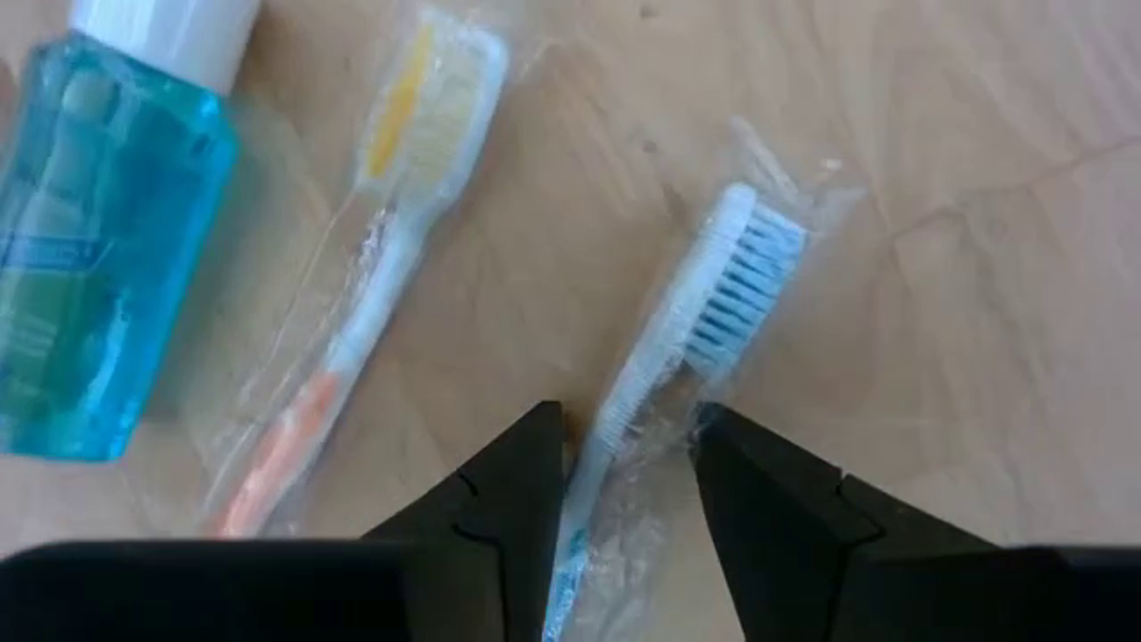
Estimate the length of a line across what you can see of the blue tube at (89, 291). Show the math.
Real span ≈ 6.8 cm
Endpoints: (51, 456), (142, 63)
Span in pixels = √((142 − 51)² + (456 − 63)²) = 403 px
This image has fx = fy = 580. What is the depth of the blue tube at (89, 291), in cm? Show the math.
Depth = focal length × real span / span in pixels = 580 × 6.8 / 403 = 9.8 cm
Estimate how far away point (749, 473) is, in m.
0.08
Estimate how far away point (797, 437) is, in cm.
10.9
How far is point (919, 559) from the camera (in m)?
0.05
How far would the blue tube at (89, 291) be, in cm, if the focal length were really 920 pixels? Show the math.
Depth = focal length × real span / span in pixels = 920 × 6.8 / 403 = 15.5 cm
